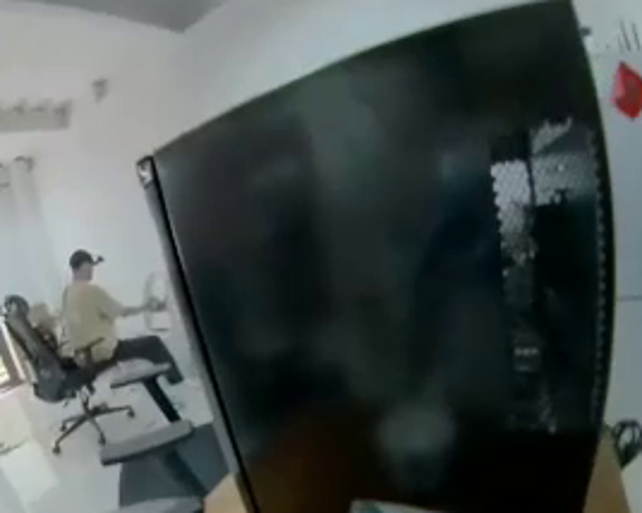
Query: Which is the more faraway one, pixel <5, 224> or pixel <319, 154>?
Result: I'd go with pixel <5, 224>.
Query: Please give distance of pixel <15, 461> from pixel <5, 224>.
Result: Estimated: 11.0 ft.
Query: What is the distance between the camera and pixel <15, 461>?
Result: Looks like 6.2 ft.
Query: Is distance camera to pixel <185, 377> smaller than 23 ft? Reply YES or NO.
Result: YES
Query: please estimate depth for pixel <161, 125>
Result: About 8.8 ft from the camera.
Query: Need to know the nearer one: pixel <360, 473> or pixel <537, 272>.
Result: Pixel <537, 272> is nearer.
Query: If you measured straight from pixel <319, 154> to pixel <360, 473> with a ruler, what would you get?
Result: approx 0.9 ft
